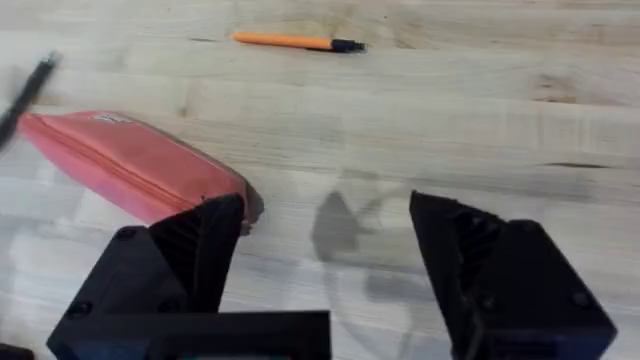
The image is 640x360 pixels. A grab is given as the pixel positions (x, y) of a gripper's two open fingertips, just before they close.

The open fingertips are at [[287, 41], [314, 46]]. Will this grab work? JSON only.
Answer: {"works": false, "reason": "too_narrow"}

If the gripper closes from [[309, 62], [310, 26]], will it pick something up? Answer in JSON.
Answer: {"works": true}

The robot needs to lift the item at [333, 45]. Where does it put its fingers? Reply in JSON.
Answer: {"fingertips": [[297, 57], [303, 29]]}

